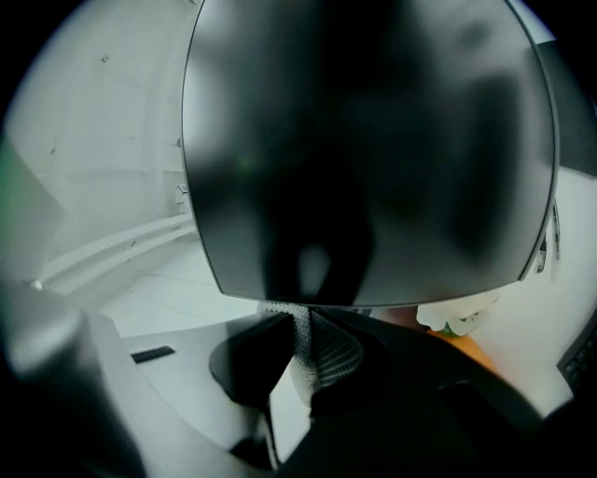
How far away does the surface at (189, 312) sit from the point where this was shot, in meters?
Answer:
0.690 m from the camera.
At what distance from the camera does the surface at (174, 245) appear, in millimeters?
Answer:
Around 1880 mm.
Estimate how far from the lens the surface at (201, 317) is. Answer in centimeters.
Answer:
About 66.6 cm from the camera.
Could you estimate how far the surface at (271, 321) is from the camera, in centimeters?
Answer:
It's about 6.5 cm away.
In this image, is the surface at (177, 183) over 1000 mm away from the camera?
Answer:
Yes
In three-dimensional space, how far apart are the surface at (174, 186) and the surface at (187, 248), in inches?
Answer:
51.7 in or so.
